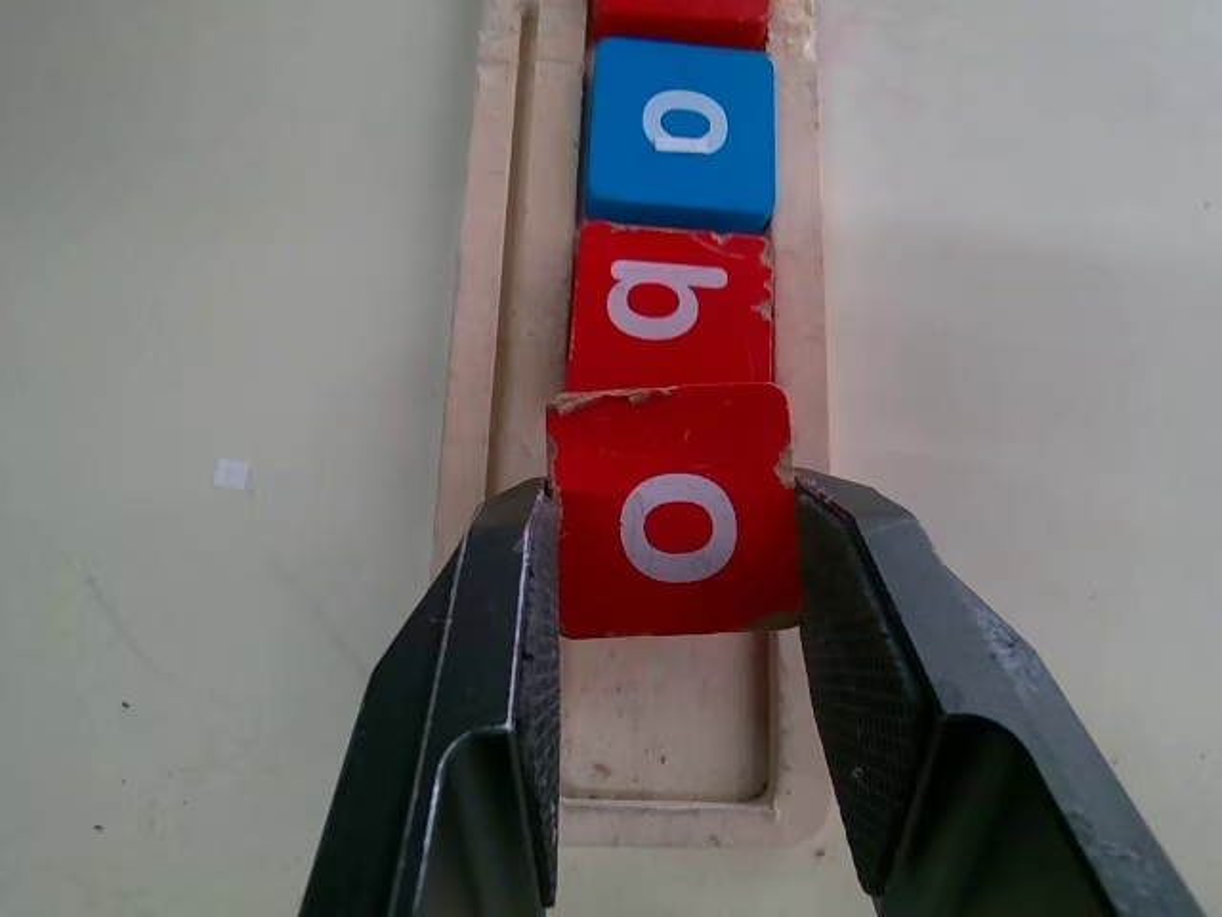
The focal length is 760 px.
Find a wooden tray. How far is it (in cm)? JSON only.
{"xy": [690, 730], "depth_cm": 10.6}
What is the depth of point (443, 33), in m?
0.135
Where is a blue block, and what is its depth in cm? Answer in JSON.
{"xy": [663, 167], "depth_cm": 12.0}
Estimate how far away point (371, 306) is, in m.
0.123
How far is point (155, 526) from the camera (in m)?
0.114
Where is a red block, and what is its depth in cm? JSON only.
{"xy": [673, 478], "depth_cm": 9.5}
